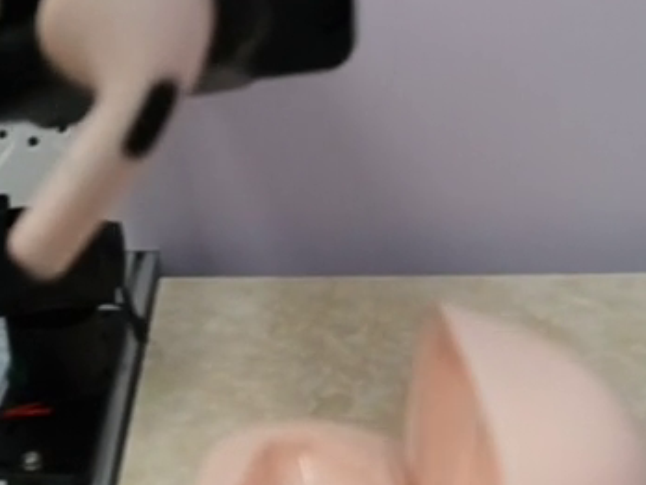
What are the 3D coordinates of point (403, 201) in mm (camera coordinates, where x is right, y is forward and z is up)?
(71, 828, 36)

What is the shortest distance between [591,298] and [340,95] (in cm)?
26.7

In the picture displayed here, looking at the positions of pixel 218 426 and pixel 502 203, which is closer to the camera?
pixel 218 426

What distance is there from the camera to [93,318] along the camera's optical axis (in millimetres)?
602

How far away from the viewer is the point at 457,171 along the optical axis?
2.687 ft

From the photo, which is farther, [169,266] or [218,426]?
[169,266]

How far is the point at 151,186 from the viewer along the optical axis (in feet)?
2.656

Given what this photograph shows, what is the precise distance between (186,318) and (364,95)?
237mm

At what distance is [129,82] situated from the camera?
0.081m

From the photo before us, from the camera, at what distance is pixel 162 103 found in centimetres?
8.2

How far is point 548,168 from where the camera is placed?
0.822 meters

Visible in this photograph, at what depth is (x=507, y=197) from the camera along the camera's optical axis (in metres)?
0.833

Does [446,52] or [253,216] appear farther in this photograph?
[253,216]

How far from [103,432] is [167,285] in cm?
20.2

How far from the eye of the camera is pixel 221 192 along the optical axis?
815mm

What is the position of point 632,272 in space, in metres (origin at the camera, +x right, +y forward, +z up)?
(0.291, 0.874, -0.029)

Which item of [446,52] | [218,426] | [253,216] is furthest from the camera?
[253,216]

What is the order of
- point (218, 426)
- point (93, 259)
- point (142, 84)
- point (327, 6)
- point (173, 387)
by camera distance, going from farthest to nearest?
1. point (173, 387)
2. point (218, 426)
3. point (93, 259)
4. point (327, 6)
5. point (142, 84)

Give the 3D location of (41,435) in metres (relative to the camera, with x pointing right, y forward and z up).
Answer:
(-0.172, 0.564, -0.120)

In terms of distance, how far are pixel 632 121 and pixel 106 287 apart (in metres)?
0.489

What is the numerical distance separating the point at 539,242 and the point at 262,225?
0.825 feet

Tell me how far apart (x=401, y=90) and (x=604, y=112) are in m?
0.181

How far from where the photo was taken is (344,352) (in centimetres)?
68.6
